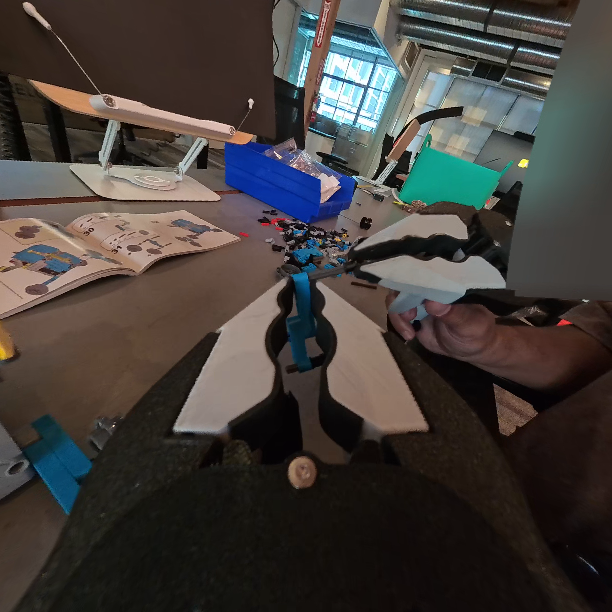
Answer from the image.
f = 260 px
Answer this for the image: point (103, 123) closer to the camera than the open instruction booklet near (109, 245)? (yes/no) No
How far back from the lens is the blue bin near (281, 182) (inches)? 23.1 in
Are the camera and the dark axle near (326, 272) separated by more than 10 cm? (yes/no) Yes
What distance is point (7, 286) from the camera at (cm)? 21.7 cm
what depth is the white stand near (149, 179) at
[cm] 50.8 cm
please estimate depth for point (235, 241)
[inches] 16.7 in
